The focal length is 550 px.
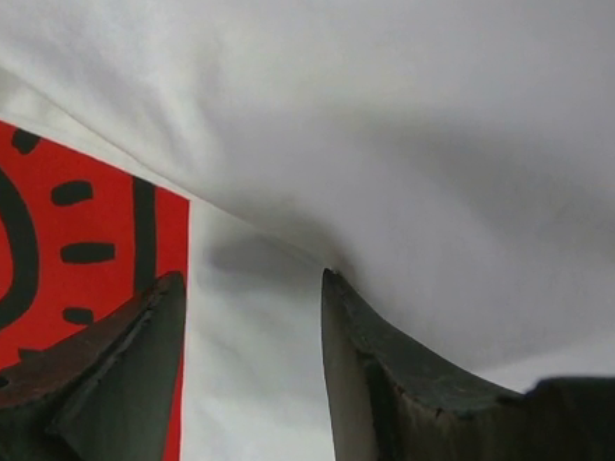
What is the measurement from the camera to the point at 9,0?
0.440 feet

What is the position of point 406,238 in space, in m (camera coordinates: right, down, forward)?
(0.028, 0.002, 0.157)

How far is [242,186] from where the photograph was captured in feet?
0.500

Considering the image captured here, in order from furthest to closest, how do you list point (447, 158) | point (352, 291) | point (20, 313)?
point (20, 313) > point (447, 158) > point (352, 291)

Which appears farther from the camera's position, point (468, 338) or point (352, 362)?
point (468, 338)

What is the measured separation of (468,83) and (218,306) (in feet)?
0.311

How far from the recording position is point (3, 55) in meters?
0.140

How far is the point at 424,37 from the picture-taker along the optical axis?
13.6 centimetres

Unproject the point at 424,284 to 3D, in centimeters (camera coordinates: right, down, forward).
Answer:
(3.4, 1.6, 16.3)

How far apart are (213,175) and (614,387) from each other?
0.419 feet

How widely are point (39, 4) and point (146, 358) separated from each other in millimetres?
96

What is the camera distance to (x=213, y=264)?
0.531 ft

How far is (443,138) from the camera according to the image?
5.74 inches

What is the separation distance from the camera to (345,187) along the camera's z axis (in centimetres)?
15.2

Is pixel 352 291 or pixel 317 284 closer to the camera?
pixel 352 291

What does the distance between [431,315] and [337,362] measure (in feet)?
0.207

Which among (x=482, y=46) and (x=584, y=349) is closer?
(x=482, y=46)

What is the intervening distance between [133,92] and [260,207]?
46 millimetres

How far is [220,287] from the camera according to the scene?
0.540ft

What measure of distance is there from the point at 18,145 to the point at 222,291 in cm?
7.1

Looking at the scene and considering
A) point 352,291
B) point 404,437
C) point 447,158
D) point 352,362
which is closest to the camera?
point 404,437

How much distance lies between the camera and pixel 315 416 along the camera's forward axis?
7.20 inches

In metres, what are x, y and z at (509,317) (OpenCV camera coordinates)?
(0.059, 0.026, 0.166)
